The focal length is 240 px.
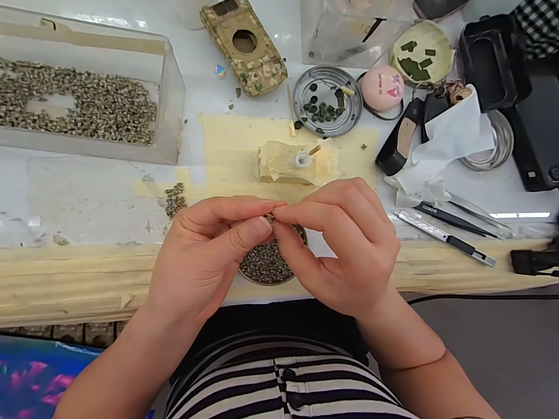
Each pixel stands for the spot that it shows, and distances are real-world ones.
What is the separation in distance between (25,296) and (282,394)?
248 millimetres

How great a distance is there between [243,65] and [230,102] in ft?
0.126

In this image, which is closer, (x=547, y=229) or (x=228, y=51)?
(x=228, y=51)

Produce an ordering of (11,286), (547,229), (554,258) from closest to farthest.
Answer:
1. (11,286)
2. (554,258)
3. (547,229)

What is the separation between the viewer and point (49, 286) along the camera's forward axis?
0.224m

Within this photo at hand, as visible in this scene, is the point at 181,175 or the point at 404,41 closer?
the point at 181,175

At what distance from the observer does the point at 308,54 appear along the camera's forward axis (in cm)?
28.0

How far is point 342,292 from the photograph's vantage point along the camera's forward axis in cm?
17.1

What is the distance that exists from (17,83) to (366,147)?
1.159ft

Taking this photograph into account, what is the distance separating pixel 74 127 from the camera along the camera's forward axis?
0.751 feet

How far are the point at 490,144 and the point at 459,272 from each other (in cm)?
16.4

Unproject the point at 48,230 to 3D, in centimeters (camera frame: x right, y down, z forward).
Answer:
(-22.1, 2.0, 23.4)

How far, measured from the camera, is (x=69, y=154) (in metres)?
0.237

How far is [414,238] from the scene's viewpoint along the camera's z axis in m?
0.291

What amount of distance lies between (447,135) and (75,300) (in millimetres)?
425

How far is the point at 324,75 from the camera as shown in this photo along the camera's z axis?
0.924ft

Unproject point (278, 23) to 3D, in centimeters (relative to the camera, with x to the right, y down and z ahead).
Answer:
(-0.1, -21.3, 27.8)

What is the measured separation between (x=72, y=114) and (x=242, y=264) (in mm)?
218

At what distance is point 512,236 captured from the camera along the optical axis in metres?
0.311

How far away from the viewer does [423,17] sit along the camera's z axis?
30.0 cm

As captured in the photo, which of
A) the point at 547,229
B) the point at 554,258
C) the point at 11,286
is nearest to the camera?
the point at 11,286

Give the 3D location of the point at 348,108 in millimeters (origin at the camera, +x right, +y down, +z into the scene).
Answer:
(80, -118, 285)

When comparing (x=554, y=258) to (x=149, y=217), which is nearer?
(x=149, y=217)
